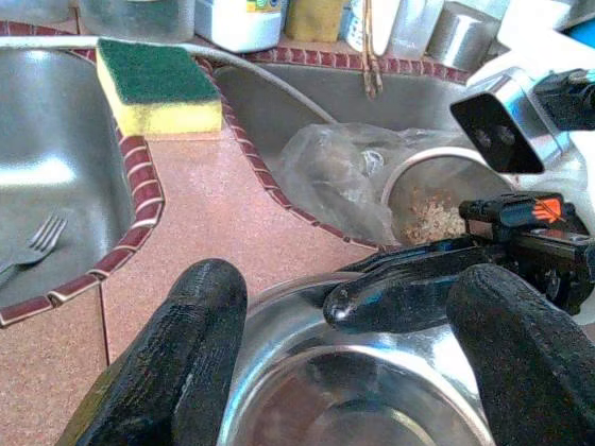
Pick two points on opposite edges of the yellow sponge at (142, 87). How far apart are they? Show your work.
Actual size ≈ 7.9 cm
Opposite edges: (102, 87), (215, 87)
Size in the image = 215 − 102 = 113 px
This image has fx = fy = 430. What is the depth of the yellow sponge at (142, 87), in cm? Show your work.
Distance = focal length × actual size / size in the image = 430 × 7.9 / 113 = 30.1 cm
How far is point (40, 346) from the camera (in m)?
0.160
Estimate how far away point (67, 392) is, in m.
0.149
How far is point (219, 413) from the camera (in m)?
0.085
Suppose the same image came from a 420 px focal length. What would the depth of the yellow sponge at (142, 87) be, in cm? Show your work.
Distance = focal length × actual size / size in the image = 420 × 7.9 / 113 = 29.4 cm
